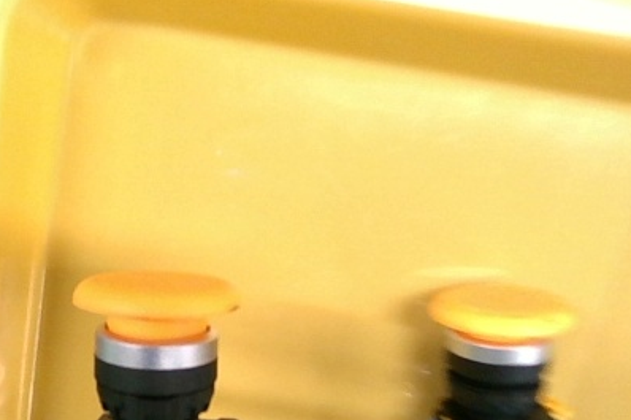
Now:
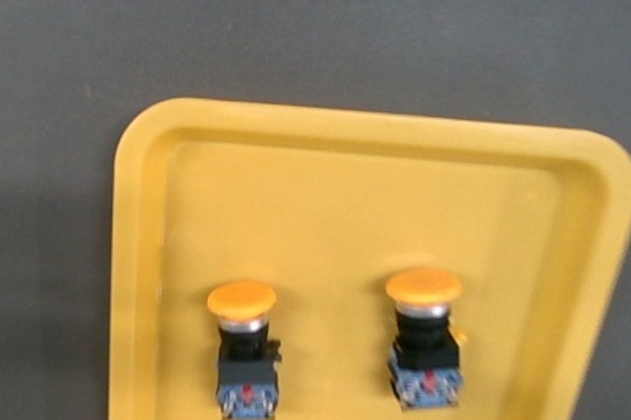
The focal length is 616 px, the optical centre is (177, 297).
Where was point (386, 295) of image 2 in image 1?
[433, 325]
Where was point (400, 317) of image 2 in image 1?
[456, 364]
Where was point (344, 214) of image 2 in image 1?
[367, 177]
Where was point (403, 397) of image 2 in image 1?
out of view
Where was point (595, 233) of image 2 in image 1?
out of view
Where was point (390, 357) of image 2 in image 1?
out of view
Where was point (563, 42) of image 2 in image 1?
out of view
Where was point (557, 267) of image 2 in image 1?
out of view
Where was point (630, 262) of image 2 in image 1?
out of view
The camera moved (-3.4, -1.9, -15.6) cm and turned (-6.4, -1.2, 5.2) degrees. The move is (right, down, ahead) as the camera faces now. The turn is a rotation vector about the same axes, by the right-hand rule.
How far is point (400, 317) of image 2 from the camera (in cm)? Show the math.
Same point in image 1: (456, 364)
Lens distortion: small
Corrected for the turn = (456, 364) rotated by (6.4, 1.2, -5.2) degrees = (472, 269)
Parallax in x = 472 - 400 = 72 px
Pixels from centre = 472 - 177 = 295 px
Depth = (focal length * move right - pixels from centre * move ahead) / parallax = (616 * (-3.4) - 295 * (-15.6)) / 72 = (-2094.4 - (-4602)) / 72 = 2507.6 / 72 = 34.8 cm
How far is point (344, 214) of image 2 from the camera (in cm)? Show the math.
Same point in image 1: (367, 177)
Lens distortion: small
Corrected for the turn = (367, 177) rotated by (6.4, 1.2, -5.2) degrees = (372, 84)
Parallax in y = 84 - 214 = -130 px
Pixels from centre = 84 - 297 = -213 px
Depth = (focal length * move down - pixels from centre * move ahead) / parallax = (616 * (-1.9) - (-213) * (-15.6)) / (-130) = (-1170.4 - 3322.8) / (-130) = -4493.2 / (-130) = 34.6 cm
